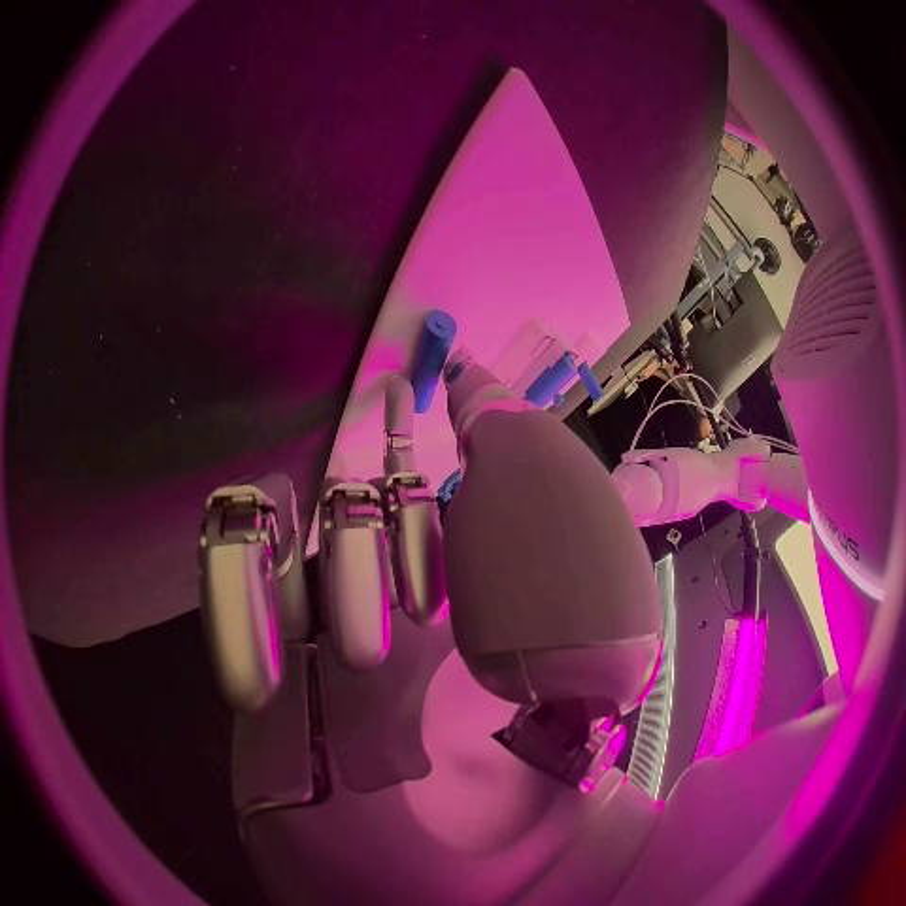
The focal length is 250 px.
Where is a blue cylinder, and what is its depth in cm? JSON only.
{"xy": [438, 331], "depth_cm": 10.9}
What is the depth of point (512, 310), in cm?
14.0
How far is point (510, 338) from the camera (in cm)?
16.5
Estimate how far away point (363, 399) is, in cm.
12.8
